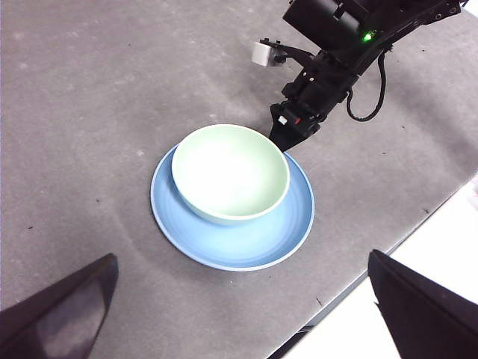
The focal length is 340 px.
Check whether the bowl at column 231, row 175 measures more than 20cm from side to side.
no
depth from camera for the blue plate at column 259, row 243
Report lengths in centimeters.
39.8
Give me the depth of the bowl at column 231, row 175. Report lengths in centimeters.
43.6
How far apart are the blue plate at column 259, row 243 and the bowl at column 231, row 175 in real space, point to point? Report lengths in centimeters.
9.5
